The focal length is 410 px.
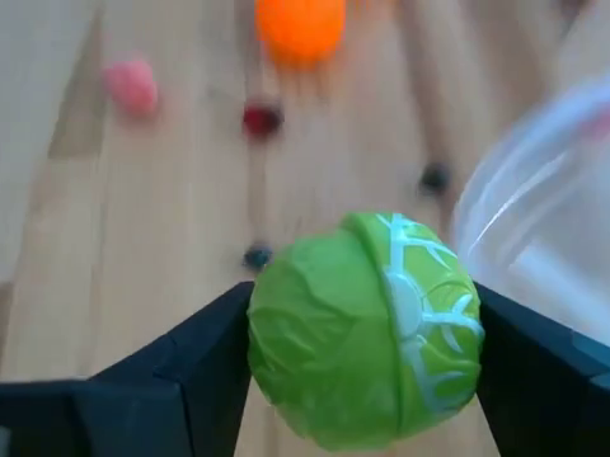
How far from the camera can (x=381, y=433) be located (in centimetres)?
7.8

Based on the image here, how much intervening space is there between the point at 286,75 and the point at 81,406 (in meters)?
0.237

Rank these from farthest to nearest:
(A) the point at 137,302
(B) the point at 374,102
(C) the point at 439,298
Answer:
(B) the point at 374,102 → (A) the point at 137,302 → (C) the point at 439,298

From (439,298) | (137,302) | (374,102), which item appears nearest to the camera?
(439,298)

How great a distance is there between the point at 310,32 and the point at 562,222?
17.1 cm

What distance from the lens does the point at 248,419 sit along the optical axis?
0.610ft

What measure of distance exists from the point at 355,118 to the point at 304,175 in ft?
0.154

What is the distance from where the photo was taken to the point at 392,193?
223 mm

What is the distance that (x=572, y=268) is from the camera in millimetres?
207

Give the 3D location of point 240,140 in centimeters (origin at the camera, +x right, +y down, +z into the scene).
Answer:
(-3.6, -5.0, 23.6)

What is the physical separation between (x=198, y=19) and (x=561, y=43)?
0.758 feet

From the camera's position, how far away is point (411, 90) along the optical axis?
0.245 metres

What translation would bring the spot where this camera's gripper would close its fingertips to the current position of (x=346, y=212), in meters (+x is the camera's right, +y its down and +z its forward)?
(0.007, -0.027, 0.110)

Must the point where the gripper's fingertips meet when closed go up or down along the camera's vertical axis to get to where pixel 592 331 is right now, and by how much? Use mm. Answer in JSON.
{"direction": "down", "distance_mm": 31}

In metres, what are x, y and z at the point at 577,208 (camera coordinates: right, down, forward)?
(0.147, -0.011, 0.218)

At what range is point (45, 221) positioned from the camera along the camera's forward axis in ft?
0.724

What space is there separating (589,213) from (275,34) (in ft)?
0.653

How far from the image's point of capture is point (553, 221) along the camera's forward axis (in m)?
0.216

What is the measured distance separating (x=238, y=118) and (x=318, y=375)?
0.191 m

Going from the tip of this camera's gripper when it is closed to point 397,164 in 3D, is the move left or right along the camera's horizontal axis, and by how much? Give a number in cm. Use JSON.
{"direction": "right", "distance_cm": 3.6}

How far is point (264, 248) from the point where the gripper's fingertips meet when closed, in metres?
0.109

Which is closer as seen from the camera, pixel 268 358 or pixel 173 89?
pixel 268 358

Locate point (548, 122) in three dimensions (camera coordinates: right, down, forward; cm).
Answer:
(14.2, -6.2, 23.7)

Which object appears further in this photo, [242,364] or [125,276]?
[125,276]

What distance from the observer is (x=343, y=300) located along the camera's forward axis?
79 millimetres

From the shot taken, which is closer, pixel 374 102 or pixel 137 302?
pixel 137 302

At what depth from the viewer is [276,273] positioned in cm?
8.8
